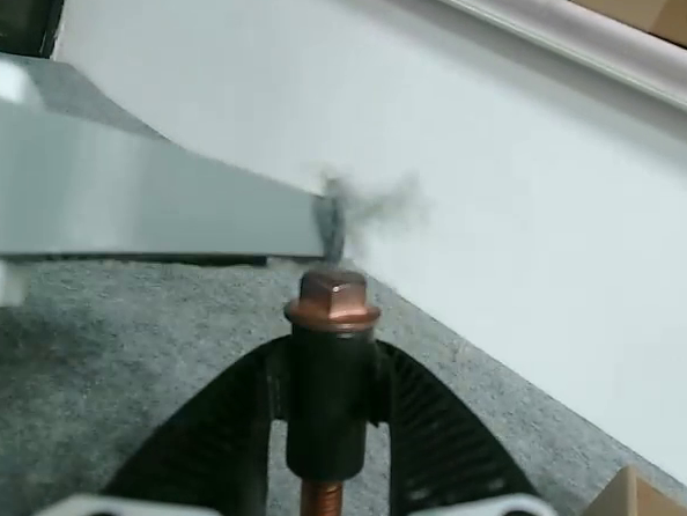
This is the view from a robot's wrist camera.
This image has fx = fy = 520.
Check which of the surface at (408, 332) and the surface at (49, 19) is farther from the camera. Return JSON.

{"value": "surface at (49, 19)"}

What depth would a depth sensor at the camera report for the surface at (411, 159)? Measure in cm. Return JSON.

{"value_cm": 45}

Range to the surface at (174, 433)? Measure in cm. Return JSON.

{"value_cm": 9}

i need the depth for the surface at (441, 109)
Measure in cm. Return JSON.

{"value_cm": 43}

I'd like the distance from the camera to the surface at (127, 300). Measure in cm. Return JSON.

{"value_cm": 30}

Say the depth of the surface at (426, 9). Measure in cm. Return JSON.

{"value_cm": 43}

